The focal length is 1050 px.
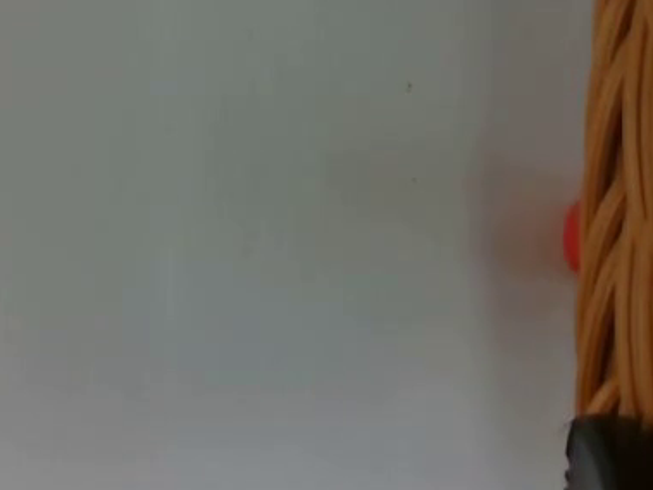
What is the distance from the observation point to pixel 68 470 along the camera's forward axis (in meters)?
0.262

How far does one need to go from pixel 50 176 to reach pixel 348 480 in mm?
114

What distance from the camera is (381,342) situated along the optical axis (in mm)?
292

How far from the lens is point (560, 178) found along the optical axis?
31.2 cm

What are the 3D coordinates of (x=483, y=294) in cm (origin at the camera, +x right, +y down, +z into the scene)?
(4.4, 1.4, 30.3)

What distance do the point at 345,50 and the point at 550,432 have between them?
0.125 metres

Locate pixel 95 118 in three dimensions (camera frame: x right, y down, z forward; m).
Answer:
(-0.058, -0.032, 0.262)

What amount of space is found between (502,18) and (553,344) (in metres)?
0.095

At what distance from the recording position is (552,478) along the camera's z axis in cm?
31.3

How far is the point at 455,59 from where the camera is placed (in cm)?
29.8

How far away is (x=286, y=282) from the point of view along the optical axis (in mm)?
282

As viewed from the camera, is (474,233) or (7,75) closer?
(7,75)

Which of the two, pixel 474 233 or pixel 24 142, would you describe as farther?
pixel 474 233

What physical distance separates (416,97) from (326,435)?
96 mm

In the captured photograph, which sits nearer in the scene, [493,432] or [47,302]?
[47,302]

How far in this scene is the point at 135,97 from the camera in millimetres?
265

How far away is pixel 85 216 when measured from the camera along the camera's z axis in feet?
0.858

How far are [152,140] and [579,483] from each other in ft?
0.543

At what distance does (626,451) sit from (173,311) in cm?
15.8

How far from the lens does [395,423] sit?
29.5 centimetres

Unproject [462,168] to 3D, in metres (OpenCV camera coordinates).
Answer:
(0.038, -0.022, 0.300)
